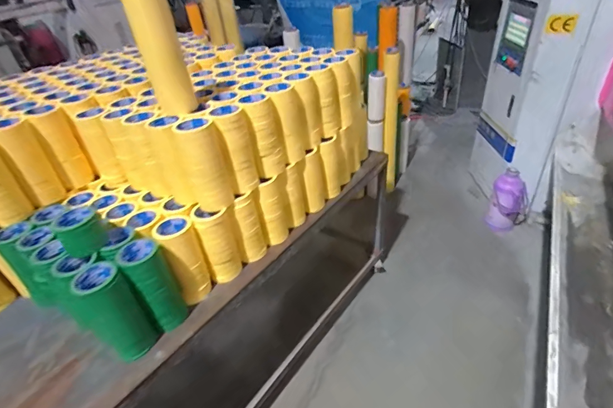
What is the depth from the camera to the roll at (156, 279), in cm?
89.6
